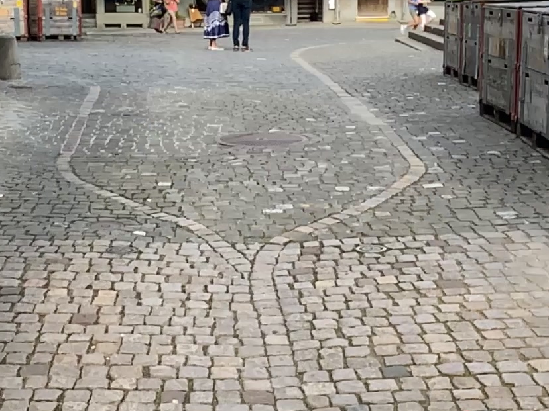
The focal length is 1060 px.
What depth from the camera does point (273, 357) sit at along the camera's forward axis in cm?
371

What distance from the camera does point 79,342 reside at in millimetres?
3768

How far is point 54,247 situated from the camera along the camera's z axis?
489cm

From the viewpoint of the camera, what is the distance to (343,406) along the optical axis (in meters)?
3.31

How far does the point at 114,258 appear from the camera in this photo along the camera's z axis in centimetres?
478

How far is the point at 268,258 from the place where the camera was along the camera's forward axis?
486 centimetres

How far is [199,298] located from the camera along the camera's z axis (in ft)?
14.1

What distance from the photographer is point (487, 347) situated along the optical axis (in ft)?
12.3
